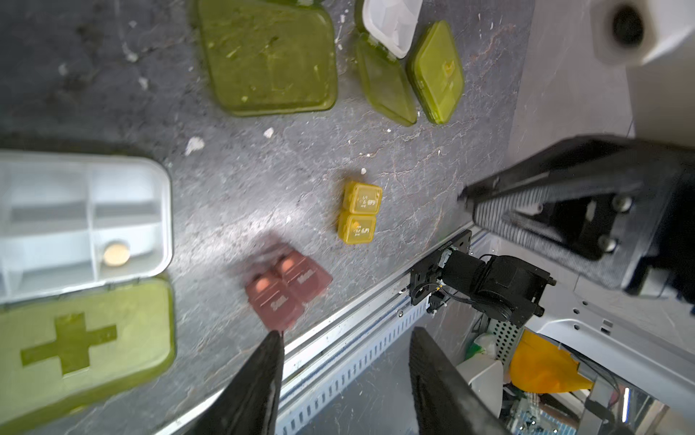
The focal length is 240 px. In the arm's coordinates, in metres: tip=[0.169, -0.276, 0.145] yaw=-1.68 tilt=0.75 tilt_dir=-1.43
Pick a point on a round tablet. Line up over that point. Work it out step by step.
Round tablet: at (116, 254)
Going straight down, the gripper lands at: (233, 238)
Gap right in the picture ≈ -0.065 m
Gap up in the picture ≈ 0.014 m (measured parallel to the ground, though from here the point appears below the landing spot)
Picture right, in the arm's axes = (cos(yaw), sin(yaw)) = (cos(-1.68), sin(-1.68)) = (-0.109, -0.994)
Picture up, in the arm's axes = (-sin(yaw), cos(yaw)) = (0.994, -0.109)
Move = gap right × picture right + gap up × picture up = -0.065 × (-0.109, -0.994) + 0.014 × (0.994, -0.109) = (0.021, 0.063) m
Goal = tip + move = (0.169, -0.276) + (0.021, 0.063) = (0.190, -0.213) m
Distance to move = √(0.021² + 0.063²) = 0.066 m
Already lined up (within 0.02 m)? 0.066 ≥ 0.02, so no
